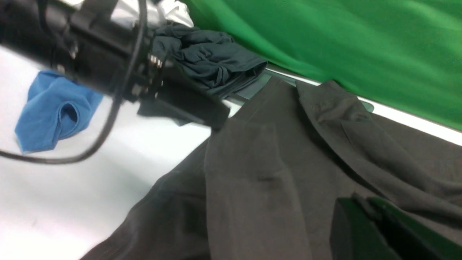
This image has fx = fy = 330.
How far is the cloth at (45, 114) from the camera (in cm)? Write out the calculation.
Real size ~ 10.0 cm
Endpoints: (25, 105), (80, 131)
Apparent size = sqrt((80 - 25)**2 + (131 - 105)**2) = 61 px
Distance from the camera = focal length * real size / apparent size = 330 * 10.0 / 61 = 54.1 cm
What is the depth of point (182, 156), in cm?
49.7
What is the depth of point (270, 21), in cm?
59.3
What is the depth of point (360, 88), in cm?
56.1
